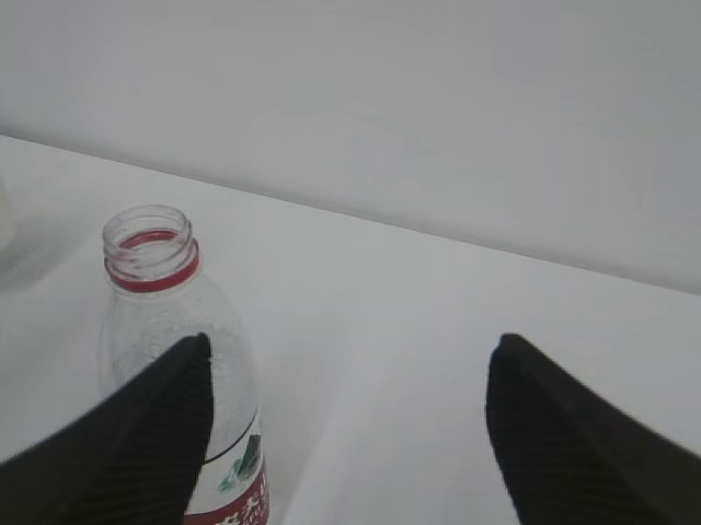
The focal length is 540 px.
hand lined up w/ the bottle @ (167, 301) to within 4.3 centimetres?

No.

Ignoring left-right and up-down, how far ahead of the fingers along the gripper's pointing direction is the bottle @ (167, 301)? Round it. Reply in plain English.

Something like 7 centimetres.

